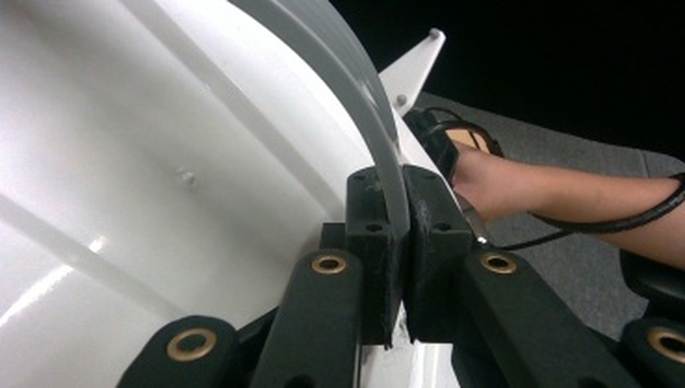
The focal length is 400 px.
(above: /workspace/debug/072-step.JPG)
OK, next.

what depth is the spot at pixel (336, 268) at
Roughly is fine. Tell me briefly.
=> Looks like 73 millimeters.
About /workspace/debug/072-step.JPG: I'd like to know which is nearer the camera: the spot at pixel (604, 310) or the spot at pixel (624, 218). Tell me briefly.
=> The spot at pixel (624, 218), it seems.
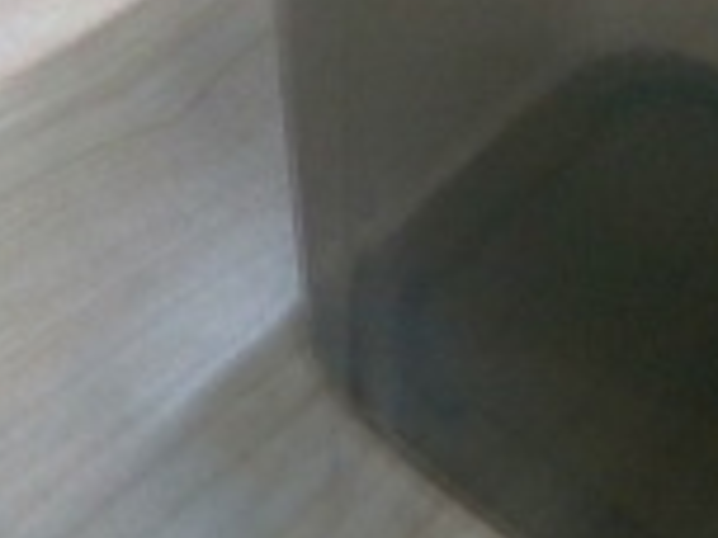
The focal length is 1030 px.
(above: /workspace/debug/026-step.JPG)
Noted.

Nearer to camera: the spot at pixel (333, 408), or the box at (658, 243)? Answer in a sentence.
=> The box at (658, 243) is closer.
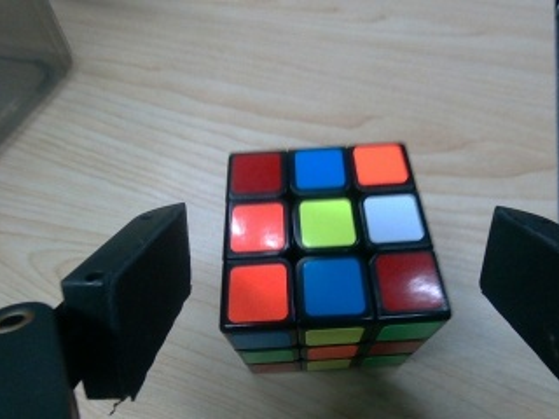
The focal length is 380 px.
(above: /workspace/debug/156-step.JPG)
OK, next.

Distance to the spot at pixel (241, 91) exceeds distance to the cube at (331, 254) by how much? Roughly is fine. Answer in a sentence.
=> The spot at pixel (241, 91) sits 129 millimeters further back.
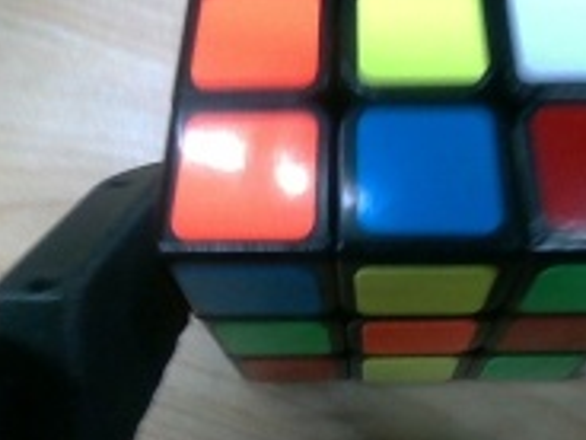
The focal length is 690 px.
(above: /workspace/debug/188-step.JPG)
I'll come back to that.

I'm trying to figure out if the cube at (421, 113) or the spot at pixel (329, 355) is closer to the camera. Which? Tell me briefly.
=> The cube at (421, 113).
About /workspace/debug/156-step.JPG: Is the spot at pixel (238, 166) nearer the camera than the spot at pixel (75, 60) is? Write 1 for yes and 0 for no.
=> 1
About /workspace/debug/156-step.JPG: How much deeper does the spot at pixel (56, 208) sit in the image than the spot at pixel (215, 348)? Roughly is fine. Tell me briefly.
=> Roughly 40 millimeters.
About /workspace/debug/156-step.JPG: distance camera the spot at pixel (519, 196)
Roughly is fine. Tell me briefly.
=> 168 millimeters, roughly.
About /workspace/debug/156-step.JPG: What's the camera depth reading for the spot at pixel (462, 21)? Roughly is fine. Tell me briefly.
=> Roughly 243 millimeters from the viewpoint.
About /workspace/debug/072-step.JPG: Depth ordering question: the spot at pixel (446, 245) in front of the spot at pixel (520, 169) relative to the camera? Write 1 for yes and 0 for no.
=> 1
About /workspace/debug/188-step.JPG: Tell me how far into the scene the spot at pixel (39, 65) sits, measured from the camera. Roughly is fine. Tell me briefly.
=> Roughly 156 millimeters.
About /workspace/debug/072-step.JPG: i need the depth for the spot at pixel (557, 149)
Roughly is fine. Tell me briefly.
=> Close to 1427 millimeters.
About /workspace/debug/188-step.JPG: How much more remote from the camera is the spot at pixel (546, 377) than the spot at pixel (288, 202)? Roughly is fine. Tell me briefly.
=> 48 millimeters more distance.
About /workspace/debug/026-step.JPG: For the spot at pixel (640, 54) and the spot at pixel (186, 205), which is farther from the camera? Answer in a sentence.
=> I think the spot at pixel (186, 205).
